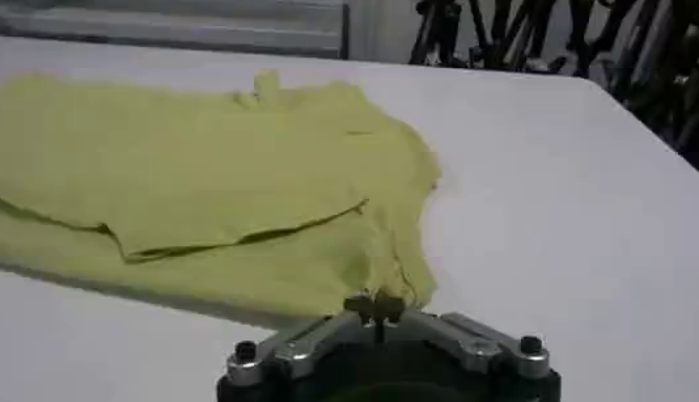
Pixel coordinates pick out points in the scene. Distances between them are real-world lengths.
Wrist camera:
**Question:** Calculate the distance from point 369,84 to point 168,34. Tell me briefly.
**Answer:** Point 369,84 and point 168,34 are 77.2 cm apart.

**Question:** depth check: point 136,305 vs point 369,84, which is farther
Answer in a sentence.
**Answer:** When point 136,305 and point 369,84 are compared by camera distance, the farther is point 369,84.

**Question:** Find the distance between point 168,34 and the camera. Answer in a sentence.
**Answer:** From where the picture was taken, point 168,34 is about 111.4 cm away.

